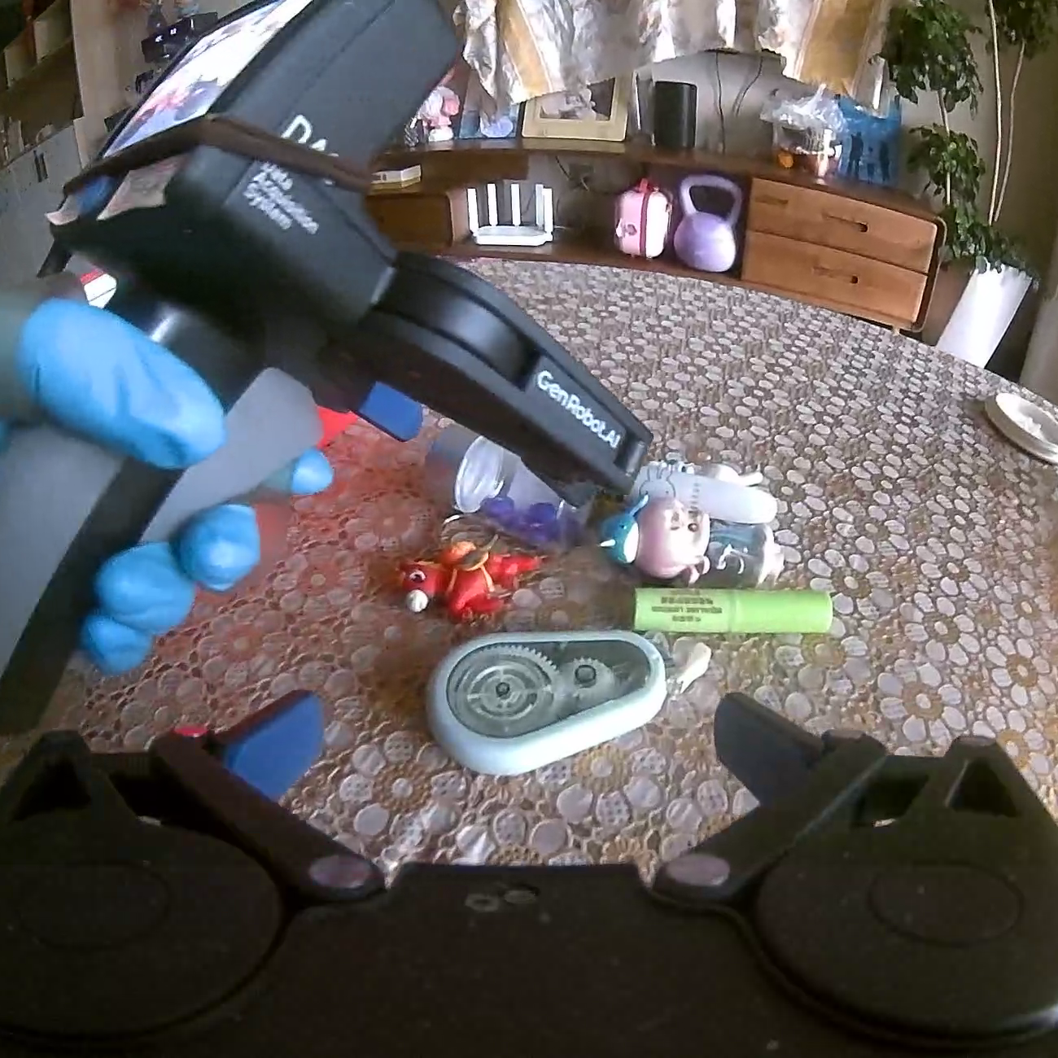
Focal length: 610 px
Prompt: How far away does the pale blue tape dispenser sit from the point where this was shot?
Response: roughly 19.4cm

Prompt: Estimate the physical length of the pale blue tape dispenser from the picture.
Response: roughly 7.9cm

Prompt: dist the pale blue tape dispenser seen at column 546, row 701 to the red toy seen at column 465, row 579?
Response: roughly 6.3cm

